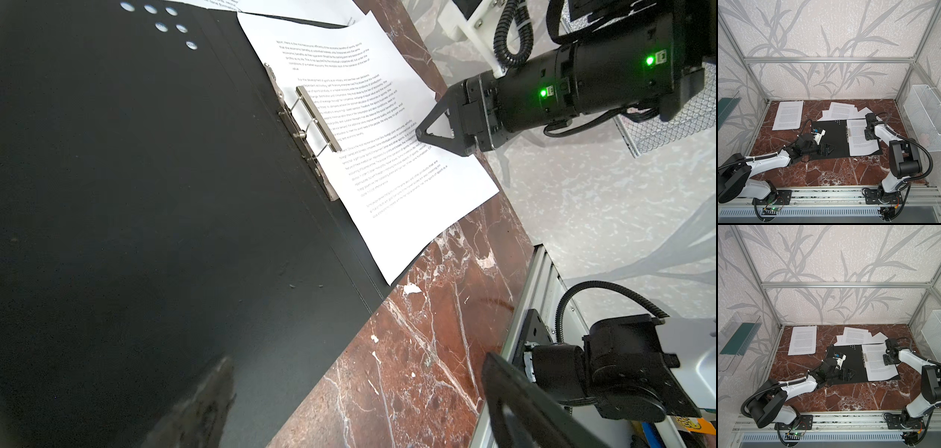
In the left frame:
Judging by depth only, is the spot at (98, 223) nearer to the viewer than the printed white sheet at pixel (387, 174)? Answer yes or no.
Yes
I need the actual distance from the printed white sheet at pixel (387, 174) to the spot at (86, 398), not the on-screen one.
Around 0.293 meters
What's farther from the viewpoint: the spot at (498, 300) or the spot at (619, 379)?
The spot at (498, 300)
